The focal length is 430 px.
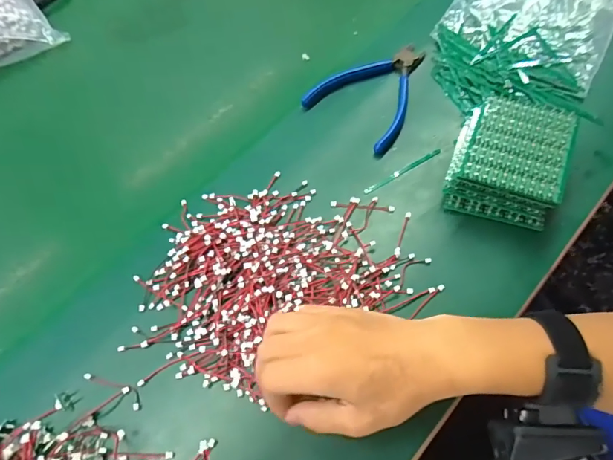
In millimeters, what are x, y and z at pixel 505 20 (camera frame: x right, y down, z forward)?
(223, -232, 481)

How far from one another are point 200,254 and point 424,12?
390 mm

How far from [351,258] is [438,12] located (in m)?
0.340

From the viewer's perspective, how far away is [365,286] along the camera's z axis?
0.357 meters

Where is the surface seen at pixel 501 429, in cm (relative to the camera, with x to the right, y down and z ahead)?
(12.9, 13.2, 26.1)

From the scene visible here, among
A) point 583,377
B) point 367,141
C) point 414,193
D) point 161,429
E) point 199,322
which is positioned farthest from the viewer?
point 367,141

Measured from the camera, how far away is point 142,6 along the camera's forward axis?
64.9cm

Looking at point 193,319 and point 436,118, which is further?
point 436,118

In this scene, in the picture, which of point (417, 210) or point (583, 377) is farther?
point (417, 210)

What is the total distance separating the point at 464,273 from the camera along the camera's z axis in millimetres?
354

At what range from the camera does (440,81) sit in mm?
465

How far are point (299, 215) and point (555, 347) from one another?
0.788 ft

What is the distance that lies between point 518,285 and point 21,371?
0.413 metres

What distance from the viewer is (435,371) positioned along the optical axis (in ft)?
0.809

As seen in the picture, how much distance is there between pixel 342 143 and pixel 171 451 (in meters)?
0.311

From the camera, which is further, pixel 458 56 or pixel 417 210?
pixel 458 56

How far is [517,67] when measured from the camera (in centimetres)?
44.4

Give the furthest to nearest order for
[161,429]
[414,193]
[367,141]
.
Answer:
[367,141] > [414,193] > [161,429]

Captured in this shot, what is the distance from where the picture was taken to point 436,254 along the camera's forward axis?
36.6 cm

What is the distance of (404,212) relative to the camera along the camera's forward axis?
0.392m

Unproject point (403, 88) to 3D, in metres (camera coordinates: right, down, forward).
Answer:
(0.103, -0.146, 0.457)

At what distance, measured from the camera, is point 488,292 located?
1.125 feet

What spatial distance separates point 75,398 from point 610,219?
0.879 meters
